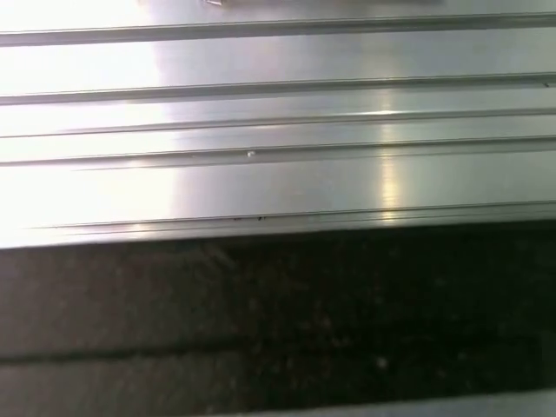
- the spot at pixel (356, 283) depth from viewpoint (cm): 17.9
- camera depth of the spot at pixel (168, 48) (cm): 21.0
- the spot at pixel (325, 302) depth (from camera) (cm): 17.6
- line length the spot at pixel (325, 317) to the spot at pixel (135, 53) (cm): 19.1
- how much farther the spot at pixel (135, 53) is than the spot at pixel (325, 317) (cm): 3.6
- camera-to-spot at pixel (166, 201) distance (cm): 20.6
